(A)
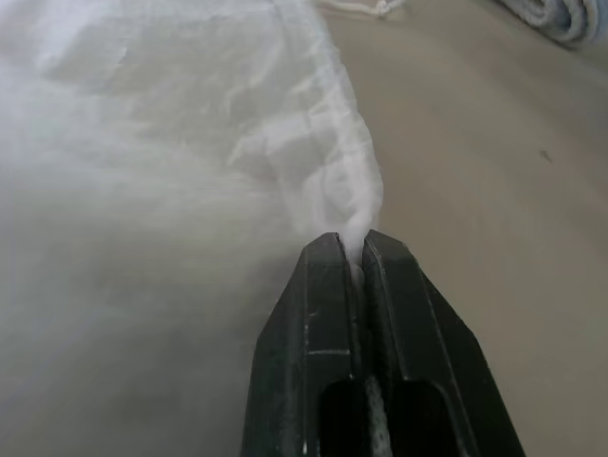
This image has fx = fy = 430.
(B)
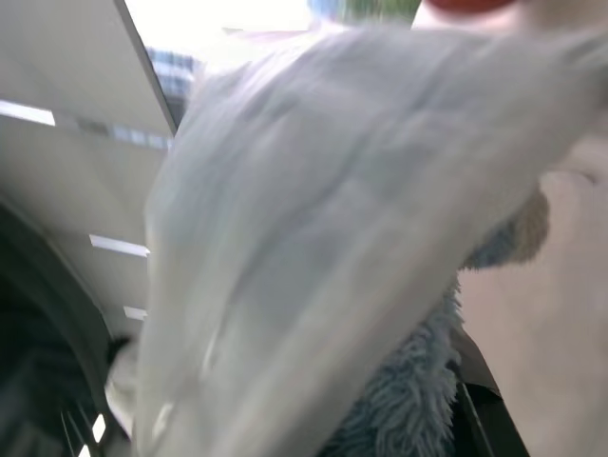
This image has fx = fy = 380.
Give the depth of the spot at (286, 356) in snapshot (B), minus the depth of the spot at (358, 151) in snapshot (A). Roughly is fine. -5 cm
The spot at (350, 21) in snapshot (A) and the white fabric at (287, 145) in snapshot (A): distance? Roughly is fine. 9 cm
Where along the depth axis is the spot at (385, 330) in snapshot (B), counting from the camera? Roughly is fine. 7 cm
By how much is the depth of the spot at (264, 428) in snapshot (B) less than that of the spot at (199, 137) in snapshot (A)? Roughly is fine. 4 cm
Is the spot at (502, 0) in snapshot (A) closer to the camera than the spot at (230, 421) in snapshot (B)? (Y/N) N
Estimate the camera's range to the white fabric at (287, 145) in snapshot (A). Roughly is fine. 12 cm
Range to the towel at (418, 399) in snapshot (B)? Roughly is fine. 6 cm
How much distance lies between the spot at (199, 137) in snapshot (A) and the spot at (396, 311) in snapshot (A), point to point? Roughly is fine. 7 cm
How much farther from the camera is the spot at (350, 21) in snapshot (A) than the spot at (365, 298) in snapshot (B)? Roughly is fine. 11 cm
